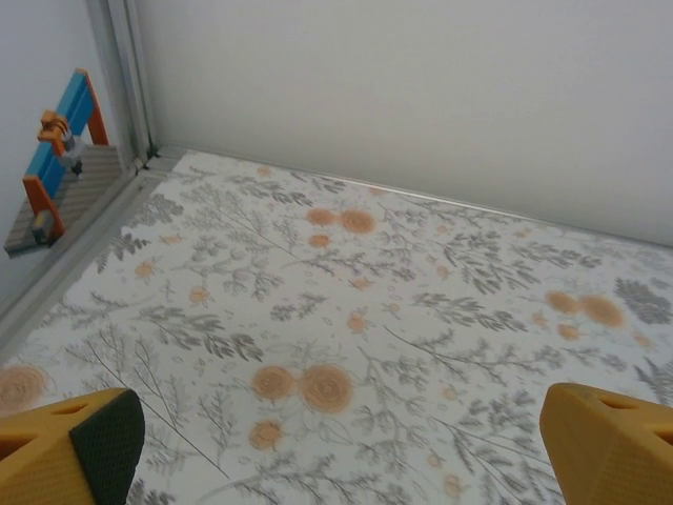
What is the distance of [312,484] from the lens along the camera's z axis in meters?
0.26

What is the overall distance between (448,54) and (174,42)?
331 millimetres

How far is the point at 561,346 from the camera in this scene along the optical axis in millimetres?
372

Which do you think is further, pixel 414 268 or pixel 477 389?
pixel 414 268

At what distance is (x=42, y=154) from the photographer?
1.322ft

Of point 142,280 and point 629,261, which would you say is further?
point 629,261

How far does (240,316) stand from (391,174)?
317mm

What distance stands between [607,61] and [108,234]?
54.7cm

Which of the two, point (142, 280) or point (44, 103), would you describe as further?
point (44, 103)

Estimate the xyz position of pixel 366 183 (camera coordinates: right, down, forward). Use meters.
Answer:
(0.043, -0.087, 0.519)

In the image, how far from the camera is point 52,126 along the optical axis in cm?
40.6

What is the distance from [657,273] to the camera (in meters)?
0.47

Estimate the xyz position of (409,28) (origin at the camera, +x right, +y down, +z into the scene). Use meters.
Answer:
(0.085, -0.245, 0.450)

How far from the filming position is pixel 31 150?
387 mm

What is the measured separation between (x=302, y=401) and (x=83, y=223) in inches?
12.71

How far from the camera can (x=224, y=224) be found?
1.406 ft

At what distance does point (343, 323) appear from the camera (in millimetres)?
359
